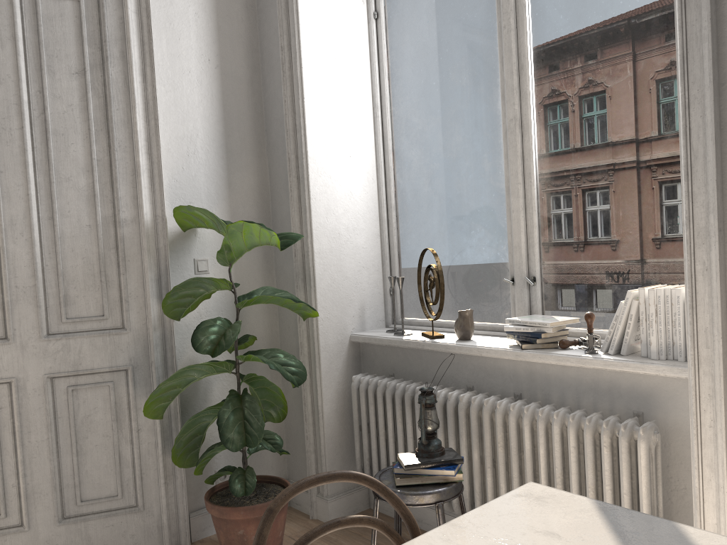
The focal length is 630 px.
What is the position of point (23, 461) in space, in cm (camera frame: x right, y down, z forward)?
(-153, 83, 283)

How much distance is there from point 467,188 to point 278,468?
1.81m

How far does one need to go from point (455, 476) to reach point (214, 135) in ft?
6.66

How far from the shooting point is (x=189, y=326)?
10.2 ft

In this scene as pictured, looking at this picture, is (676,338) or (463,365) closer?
(676,338)

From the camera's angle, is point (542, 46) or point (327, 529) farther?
point (542, 46)

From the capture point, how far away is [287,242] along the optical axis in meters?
2.61

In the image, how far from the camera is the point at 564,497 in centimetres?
145

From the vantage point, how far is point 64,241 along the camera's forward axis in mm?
2881

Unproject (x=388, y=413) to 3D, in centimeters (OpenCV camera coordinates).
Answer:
(12, 63, 295)

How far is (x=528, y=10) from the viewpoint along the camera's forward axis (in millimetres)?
2706

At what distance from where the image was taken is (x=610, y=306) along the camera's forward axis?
253 cm

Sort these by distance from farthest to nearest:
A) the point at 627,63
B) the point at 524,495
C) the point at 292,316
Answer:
the point at 292,316, the point at 627,63, the point at 524,495

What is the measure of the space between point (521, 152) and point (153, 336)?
1886mm

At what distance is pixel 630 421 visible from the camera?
211 cm

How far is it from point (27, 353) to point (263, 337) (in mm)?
1117

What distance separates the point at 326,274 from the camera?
320 centimetres

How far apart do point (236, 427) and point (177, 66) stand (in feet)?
5.76

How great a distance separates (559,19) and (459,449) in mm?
1849

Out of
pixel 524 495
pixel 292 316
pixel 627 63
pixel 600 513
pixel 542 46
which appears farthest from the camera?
pixel 292 316

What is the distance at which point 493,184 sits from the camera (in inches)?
115

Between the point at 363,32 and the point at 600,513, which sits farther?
the point at 363,32

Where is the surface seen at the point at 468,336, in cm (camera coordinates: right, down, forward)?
(47, 26, 282)
